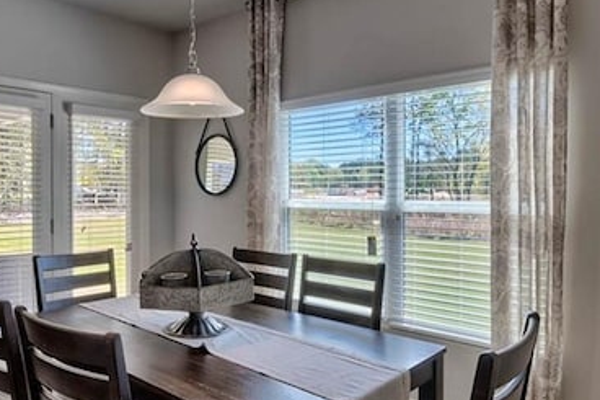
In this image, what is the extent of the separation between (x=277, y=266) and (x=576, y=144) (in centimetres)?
151

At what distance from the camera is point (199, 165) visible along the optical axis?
4.27 metres

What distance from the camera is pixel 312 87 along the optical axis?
3540 millimetres

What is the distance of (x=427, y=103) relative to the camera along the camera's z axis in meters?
3.05

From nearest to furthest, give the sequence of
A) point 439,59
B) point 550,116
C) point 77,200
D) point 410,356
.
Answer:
point 410,356
point 550,116
point 439,59
point 77,200

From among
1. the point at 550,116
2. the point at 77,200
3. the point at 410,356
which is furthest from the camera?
the point at 77,200

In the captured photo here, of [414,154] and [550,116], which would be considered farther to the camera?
[414,154]

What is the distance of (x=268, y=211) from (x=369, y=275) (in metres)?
1.49

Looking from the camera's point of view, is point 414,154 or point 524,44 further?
point 414,154

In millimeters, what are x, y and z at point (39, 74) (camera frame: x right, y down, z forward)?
(-1921, -926, 3527)

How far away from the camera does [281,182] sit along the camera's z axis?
372 centimetres

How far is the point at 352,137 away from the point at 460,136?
2.31 feet

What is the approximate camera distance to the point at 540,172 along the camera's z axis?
99.1 inches

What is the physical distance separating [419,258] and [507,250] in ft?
1.91

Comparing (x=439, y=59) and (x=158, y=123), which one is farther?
(x=158, y=123)

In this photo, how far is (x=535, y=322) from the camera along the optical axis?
140 centimetres

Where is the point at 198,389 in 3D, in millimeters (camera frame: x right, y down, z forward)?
(-295, 541, 1429)

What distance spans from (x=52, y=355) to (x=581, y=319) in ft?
7.68

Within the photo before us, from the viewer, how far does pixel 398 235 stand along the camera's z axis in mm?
3179

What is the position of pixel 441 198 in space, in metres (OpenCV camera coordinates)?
(0.78, -0.01, 3.01)

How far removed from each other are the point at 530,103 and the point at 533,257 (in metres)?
0.72

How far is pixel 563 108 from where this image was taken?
2.47 meters

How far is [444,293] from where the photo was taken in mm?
3013
